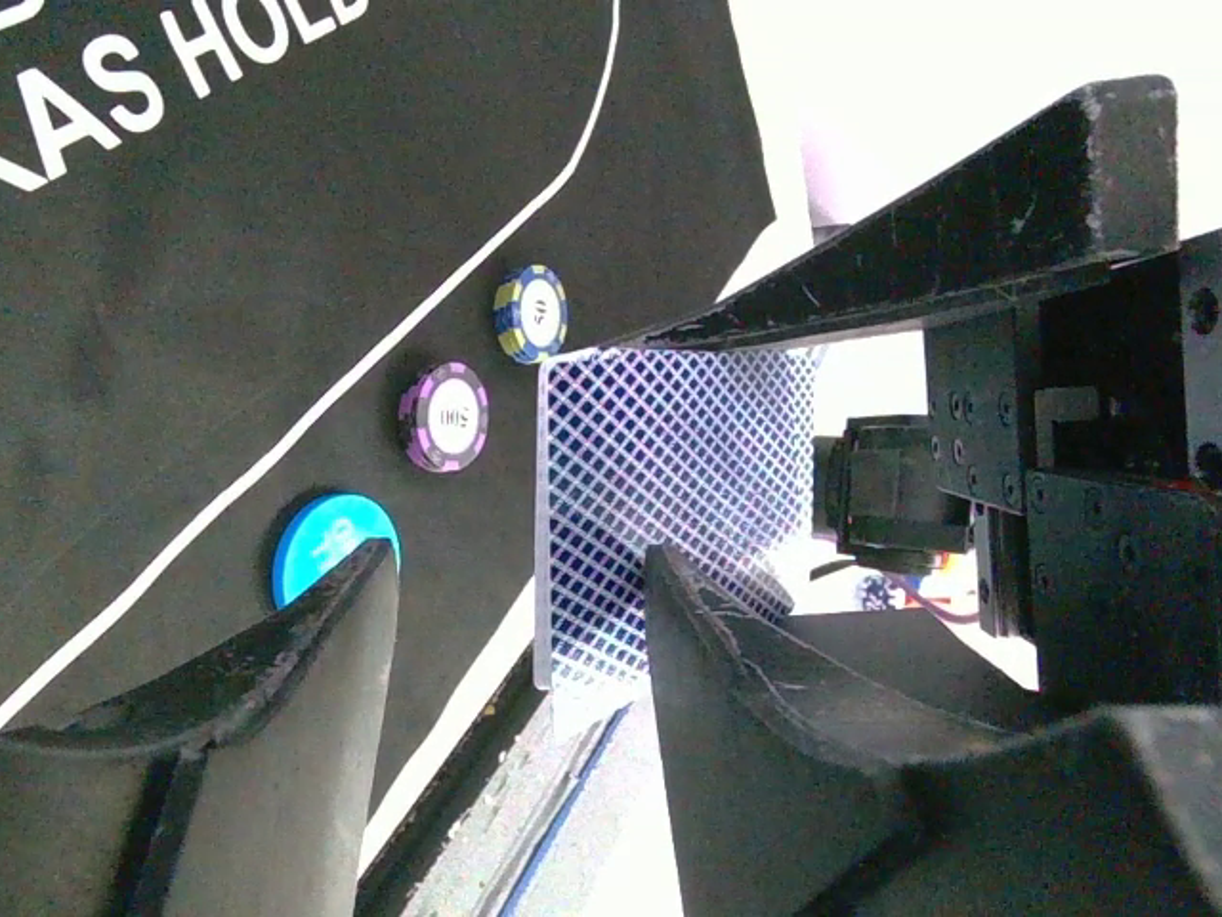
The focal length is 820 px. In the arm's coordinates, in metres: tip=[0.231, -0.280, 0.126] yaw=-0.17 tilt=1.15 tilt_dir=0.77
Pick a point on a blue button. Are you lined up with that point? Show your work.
Blue button: at (340, 520)
Going straight down, the gripper lands at: (159, 512)
Gap right in the picture ≈ 0.059 m
Gap up in the picture ≈ -0.008 m
Picture right, in the arm's axes = (cos(yaw), sin(yaw)) = (cos(-0.17), sin(-0.17)) = (0.986, -0.169)
Picture up, in the arm's axes = (-sin(yaw), cos(yaw)) = (0.169, 0.986)
Move = gap right × picture right + gap up × picture up = 0.059 × (0.986, -0.169) + (-0.008) × (0.169, 0.986) = (0.057, -0.018) m
New position = tip + move = (0.231, -0.280) + (0.057, -0.018) = (0.288, -0.298) m
Length of the move = √(0.057² + (-0.018)²) = 0.060 m
Lined up (within 0.02 m)? 0.060 ≥ 0.02, so no
